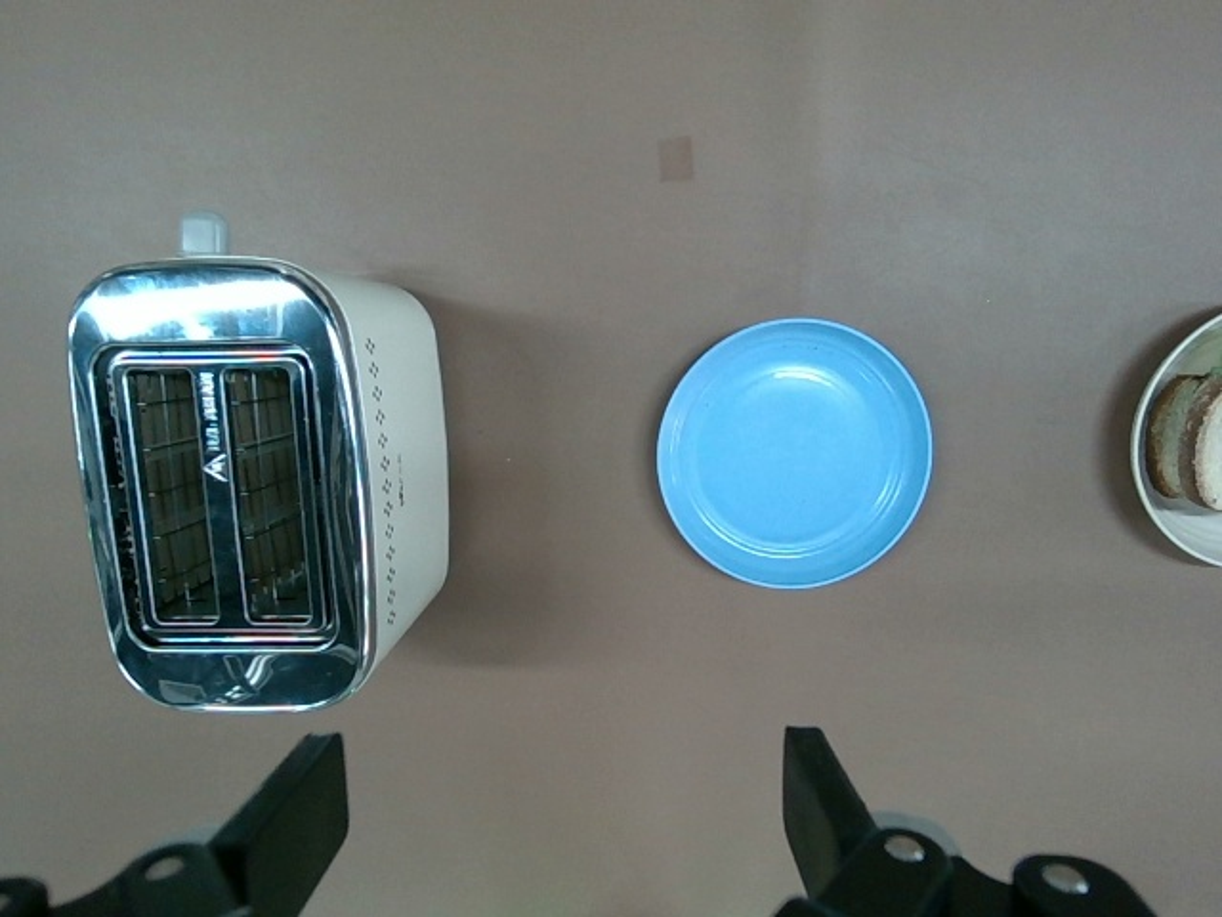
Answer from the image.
**Question:** width of the plate located at (795, 440)?
**Answer:** 19.7 centimeters

**Question:** Need the closer of the toaster located at (256, 396) and the plate located at (795, 440) to the camera.
**Answer:** the toaster

